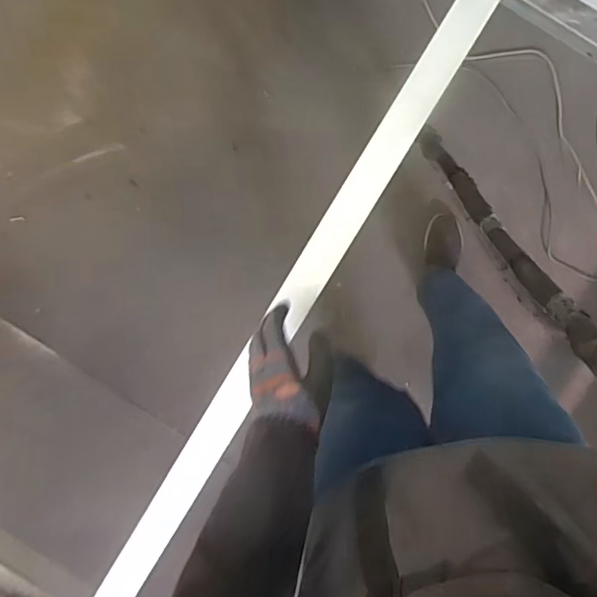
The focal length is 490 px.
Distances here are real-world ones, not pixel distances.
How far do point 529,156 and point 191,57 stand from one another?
3.181ft

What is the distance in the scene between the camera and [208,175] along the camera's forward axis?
4.506 feet

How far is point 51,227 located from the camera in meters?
1.487

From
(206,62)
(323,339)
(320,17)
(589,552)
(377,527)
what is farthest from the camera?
(206,62)

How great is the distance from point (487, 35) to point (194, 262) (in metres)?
0.996

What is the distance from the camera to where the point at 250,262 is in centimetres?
138.2

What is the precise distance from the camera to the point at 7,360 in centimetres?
154.4

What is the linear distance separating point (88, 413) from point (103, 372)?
0.119 metres

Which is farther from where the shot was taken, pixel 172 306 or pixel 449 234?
pixel 172 306

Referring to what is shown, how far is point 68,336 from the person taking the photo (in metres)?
1.532

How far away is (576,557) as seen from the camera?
427 millimetres

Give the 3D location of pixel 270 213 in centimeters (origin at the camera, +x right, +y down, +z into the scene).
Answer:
(-7.1, -24.1, 132.8)

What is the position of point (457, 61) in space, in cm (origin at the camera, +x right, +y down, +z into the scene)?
(21.5, -32.2, 59.0)

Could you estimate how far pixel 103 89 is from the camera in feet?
4.432

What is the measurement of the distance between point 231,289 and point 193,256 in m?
0.144

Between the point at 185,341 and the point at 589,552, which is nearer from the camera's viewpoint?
the point at 589,552

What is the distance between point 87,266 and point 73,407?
39.2 centimetres

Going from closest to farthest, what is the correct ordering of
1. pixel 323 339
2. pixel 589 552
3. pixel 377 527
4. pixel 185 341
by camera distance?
pixel 589 552
pixel 377 527
pixel 323 339
pixel 185 341

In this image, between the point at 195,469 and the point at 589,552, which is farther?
the point at 195,469

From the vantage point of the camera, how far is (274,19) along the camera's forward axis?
1.154m

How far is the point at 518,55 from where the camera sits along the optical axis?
1.088m

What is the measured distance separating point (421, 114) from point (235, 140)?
81.5cm

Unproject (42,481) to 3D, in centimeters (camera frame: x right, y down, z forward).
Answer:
(-66.5, 45.9, 155.3)
